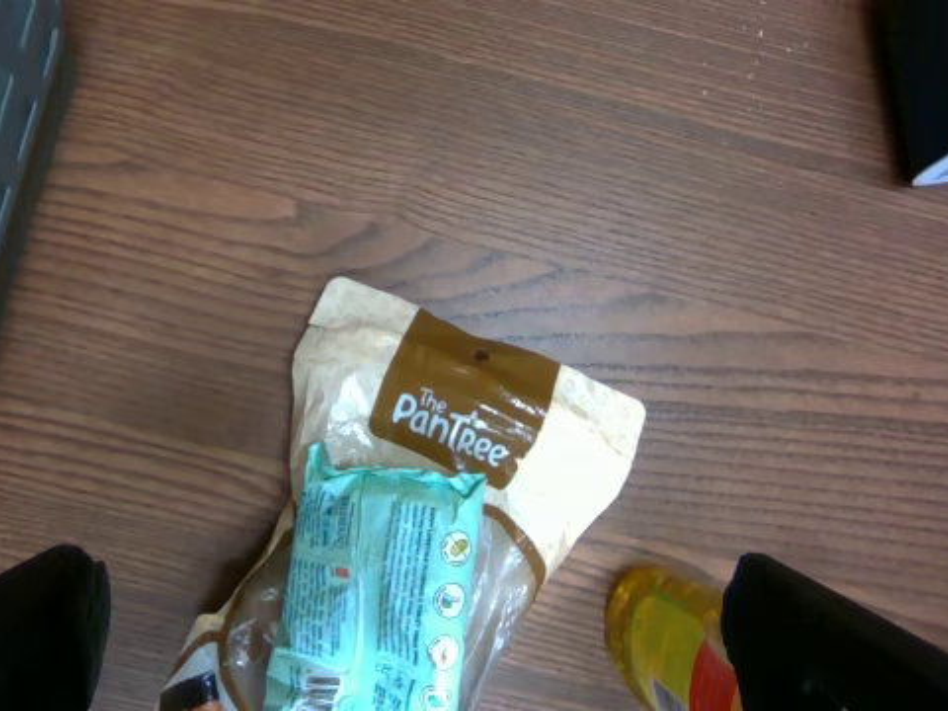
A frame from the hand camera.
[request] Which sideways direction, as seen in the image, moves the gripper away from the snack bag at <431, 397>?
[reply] left
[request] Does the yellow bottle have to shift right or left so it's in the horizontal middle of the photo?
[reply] left
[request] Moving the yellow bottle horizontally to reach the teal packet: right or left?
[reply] left
